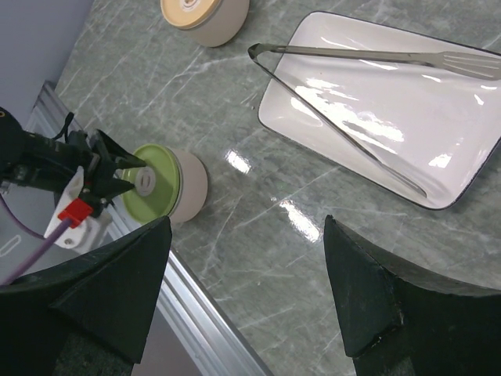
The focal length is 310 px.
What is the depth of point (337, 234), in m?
0.123
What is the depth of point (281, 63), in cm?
39.2
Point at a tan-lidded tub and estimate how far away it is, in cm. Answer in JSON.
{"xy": [205, 12], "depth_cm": 40.5}
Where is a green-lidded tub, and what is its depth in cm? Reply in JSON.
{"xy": [153, 180], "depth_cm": 43.6}
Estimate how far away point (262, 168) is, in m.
0.428
